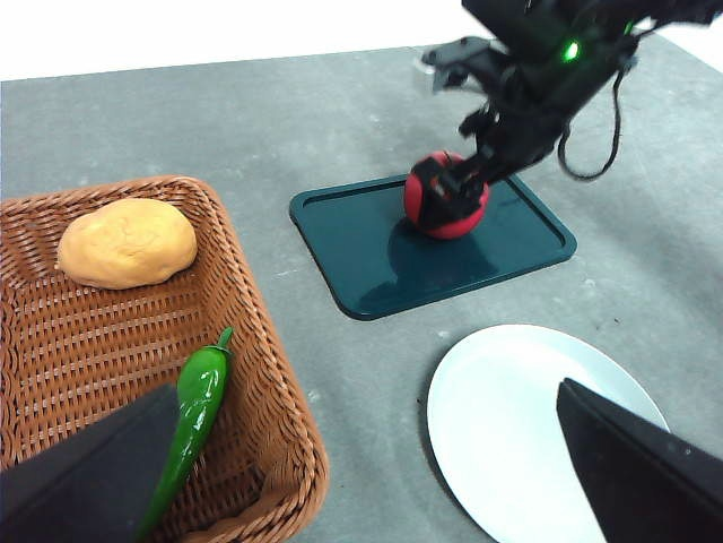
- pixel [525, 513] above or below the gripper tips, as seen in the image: below
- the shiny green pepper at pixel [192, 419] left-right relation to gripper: left
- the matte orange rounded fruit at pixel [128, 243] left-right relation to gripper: left
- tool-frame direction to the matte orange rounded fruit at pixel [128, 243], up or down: down
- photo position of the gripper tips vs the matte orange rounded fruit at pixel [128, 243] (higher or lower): lower
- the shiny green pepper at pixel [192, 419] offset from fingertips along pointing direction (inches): 6.3
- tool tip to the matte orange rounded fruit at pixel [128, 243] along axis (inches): 9.6
